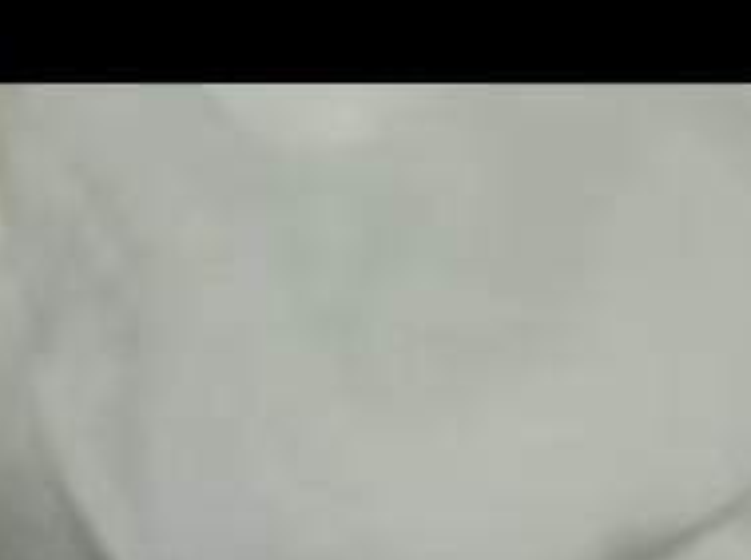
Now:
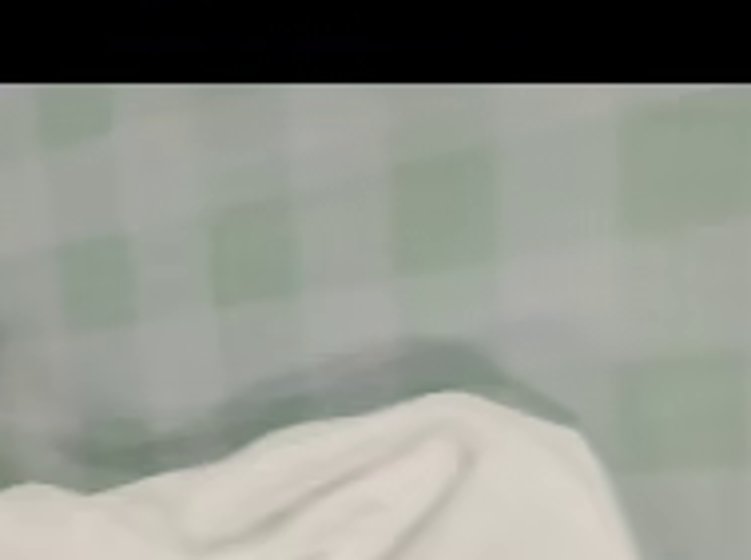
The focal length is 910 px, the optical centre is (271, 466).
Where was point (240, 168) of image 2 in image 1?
out of view
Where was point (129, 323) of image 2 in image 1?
out of view
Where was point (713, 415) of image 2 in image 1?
out of view
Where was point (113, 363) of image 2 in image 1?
out of view
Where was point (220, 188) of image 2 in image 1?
out of view
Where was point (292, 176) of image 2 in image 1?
out of view
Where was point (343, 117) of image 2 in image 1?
out of view
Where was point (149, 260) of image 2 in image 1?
out of view
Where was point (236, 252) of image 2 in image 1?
out of view
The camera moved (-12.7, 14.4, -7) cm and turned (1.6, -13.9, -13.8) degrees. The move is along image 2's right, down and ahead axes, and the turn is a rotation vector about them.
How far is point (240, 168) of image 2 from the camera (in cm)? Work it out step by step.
In image 1: out of view, so can't triangulate
Depth by eye: about 35.6 cm
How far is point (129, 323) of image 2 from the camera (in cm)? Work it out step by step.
In image 1: out of view, so can't triangulate
Depth by eye: about 39.7 cm
